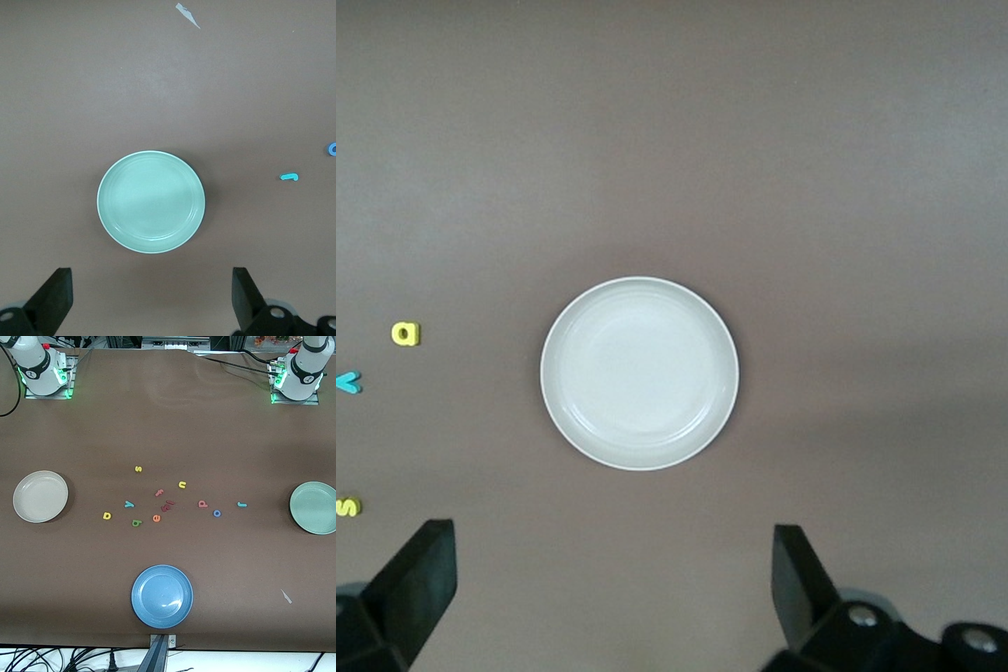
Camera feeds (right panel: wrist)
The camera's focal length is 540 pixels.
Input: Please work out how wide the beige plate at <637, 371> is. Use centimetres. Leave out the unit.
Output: 19.9
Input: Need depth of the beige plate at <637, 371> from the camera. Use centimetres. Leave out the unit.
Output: 56.4
